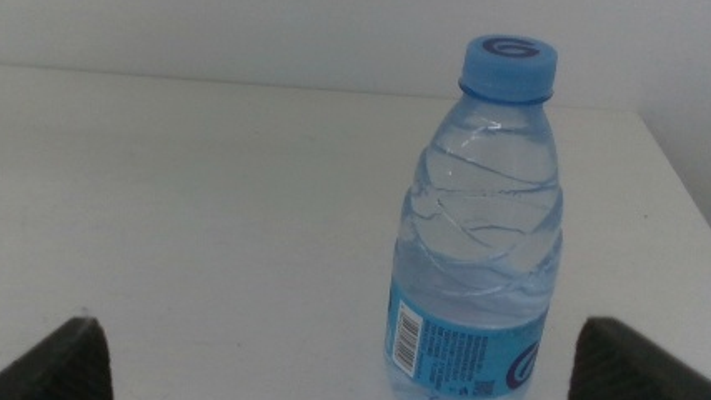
What is the distance between the camera and the table at (70, 190)?
Answer: about 45.7 cm
which one closer to camera, the surface at (205, 249) or the surface at (472, 140)?
Answer: the surface at (472, 140)
I'd like the distance from the camera to the surface at (372, 279).
Answer: about 40.9 cm
At what distance from the camera does the surface at (578, 392) appear?
Answer: about 11.9 cm
How much further away from here is the surface at (39, 19) than the surface at (228, 315)?
Answer: about 24.0 cm
what's the real distance the surface at (228, 315) to the table at (70, 190)
Answer: about 15.5 cm
Range to the surface at (218, 224)?
Answer: about 44.1 cm
